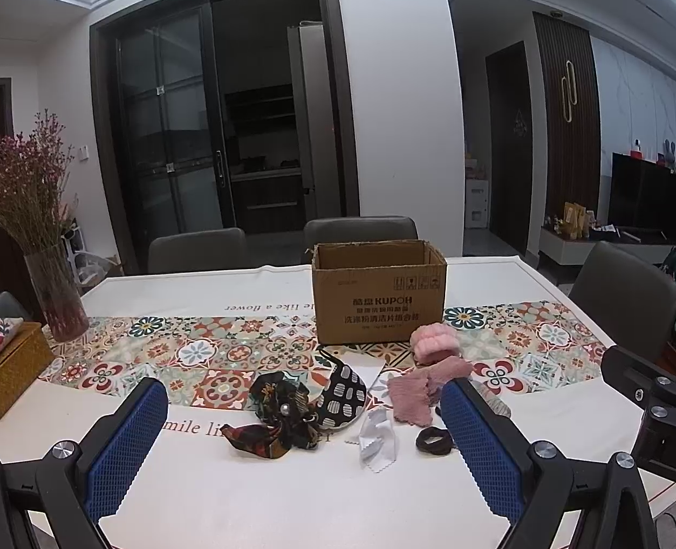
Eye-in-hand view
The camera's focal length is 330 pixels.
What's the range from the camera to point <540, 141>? Approx. 7.7 feet.
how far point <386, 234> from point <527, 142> Approx. 8.5 feet.
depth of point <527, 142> Approx. 8.7 feet.
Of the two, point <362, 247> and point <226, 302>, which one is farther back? Point <226, 302>.
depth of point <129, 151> Approx. 5.6 feet.
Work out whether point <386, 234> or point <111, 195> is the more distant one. Point <111, 195>.
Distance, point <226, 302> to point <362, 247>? Approx. 1.2 feet.
